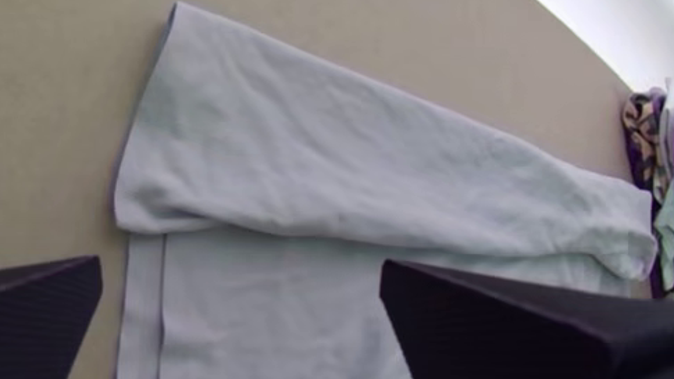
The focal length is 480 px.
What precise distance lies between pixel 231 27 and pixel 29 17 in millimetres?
119

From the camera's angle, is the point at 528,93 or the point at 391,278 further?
the point at 528,93

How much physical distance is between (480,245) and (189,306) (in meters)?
0.227

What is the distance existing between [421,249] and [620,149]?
0.471 meters

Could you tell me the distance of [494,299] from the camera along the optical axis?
7.2cm

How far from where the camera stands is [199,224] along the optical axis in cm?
24.5

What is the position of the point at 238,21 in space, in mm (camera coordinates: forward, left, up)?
(288, 61, 107)

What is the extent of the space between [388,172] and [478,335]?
0.830 feet

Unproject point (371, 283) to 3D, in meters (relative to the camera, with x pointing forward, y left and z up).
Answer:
(0.307, -0.024, -0.061)

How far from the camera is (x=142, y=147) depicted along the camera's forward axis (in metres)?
0.233

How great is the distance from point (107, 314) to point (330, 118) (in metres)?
0.177

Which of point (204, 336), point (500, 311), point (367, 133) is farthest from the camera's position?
point (367, 133)

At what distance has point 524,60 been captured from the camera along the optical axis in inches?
19.14

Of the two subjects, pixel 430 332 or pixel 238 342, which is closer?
pixel 430 332

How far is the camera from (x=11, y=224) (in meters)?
0.195

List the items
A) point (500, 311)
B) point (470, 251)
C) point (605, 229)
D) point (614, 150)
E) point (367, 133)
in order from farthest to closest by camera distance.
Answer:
point (614, 150) → point (605, 229) → point (470, 251) → point (367, 133) → point (500, 311)

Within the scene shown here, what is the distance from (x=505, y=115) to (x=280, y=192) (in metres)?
0.267

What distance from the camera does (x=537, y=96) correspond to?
48.7 cm

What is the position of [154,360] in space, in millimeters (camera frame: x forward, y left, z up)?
(226, 91, -91)

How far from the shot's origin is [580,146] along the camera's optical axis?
20.87 inches

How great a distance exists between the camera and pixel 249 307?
0.853ft

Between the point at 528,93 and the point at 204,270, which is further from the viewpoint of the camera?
the point at 528,93

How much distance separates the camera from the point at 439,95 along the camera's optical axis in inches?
15.22
